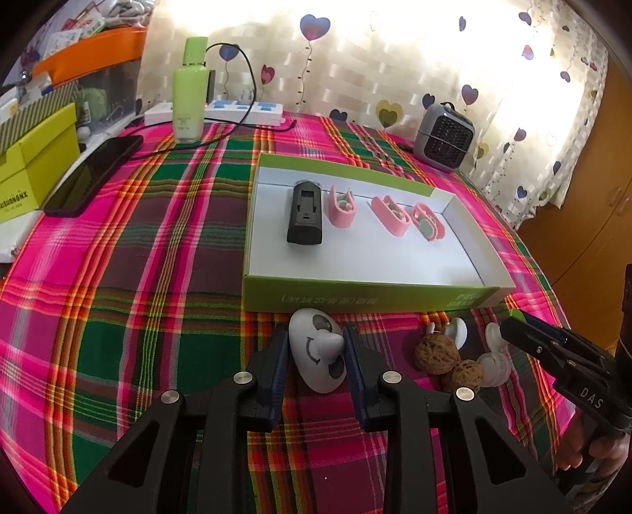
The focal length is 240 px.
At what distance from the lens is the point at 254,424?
65 millimetres

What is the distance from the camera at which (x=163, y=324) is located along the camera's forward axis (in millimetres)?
124

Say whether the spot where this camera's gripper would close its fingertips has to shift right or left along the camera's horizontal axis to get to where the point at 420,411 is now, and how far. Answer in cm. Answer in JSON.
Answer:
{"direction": "right", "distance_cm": 3.2}

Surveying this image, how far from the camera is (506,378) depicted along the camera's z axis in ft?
0.422

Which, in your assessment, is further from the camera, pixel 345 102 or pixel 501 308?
pixel 345 102

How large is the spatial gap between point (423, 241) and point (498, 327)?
0.118 meters

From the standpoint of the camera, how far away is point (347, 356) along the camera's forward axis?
0.099 meters

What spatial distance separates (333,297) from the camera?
139mm

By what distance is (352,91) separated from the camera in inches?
17.54

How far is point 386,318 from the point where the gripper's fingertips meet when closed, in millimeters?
61

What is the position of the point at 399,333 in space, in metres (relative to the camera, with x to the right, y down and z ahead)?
(0.059, 0.045, 0.160)

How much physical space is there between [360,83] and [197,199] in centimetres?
47.9

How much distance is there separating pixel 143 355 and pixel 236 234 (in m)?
0.113

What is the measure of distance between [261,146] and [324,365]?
283mm

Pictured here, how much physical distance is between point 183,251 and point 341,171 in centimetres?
16.4

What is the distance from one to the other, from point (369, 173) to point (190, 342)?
0.724ft

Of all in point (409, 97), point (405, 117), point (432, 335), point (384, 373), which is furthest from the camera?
point (405, 117)

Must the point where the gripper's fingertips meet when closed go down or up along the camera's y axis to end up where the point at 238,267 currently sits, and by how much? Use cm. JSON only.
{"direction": "up", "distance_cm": 3.6}

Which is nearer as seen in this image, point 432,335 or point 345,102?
point 432,335

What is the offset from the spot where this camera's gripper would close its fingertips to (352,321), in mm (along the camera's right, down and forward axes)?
(25, 0, 27)

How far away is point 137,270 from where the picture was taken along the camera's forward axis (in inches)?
5.49

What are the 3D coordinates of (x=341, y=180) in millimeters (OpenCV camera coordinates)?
(26, -91, 237)

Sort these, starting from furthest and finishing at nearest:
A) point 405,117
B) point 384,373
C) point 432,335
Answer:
point 405,117, point 432,335, point 384,373

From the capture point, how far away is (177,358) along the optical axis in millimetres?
114

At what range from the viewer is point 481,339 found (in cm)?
17.3

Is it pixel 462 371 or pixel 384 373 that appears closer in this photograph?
pixel 384 373

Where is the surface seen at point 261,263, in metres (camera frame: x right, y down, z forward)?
(-0.038, -0.004, 0.168)
